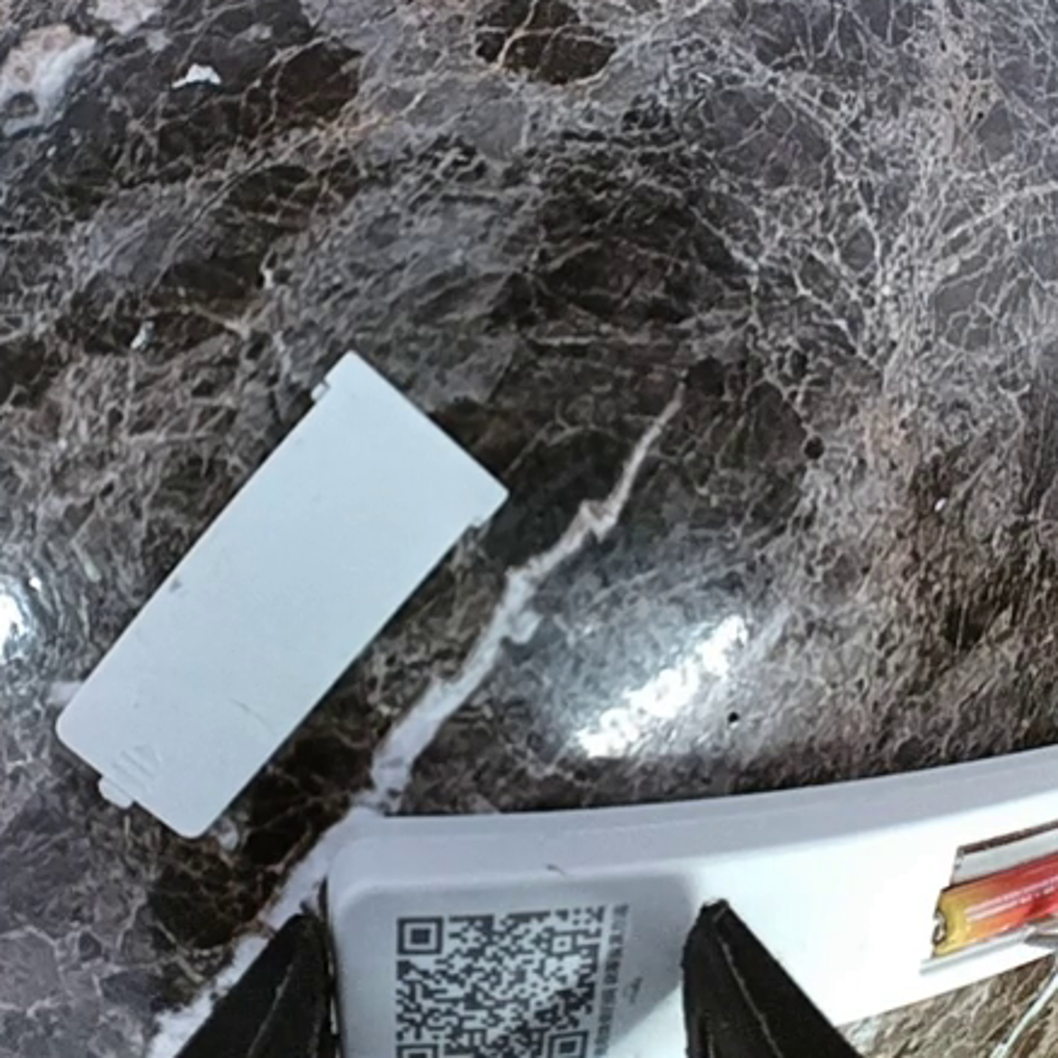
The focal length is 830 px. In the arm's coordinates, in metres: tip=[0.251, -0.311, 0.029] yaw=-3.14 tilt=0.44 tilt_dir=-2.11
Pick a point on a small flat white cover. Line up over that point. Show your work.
Small flat white cover: pixel (276, 593)
Where the gripper would land: (511, 949)
Gap right in the image ≈ -0.026 m
Gap up in the image ≈ 0.044 m
Image right, in the arm's axes = (cos(yaw), sin(yaw)) = (cos(-3.14), sin(-3.14)) = (-1.000, -0.002)
Image up, in the arm's axes = (-sin(yaw), cos(yaw)) = (0.002, -1.000)
Move = gap right * image right + gap up * image up = -0.026 * (-1.000, -0.002) + 0.044 * (0.002, -1.000) = (0.026, -0.044) m
Target = tip + move = (0.251, -0.311) + (0.026, -0.044) = (0.277, -0.355) m
Distance to move = sqrt(0.026^2 + (-0.044)^2) = 0.051 m
Lined up before moving (within 0.02 m)? 0.051 >= 0.02, so no
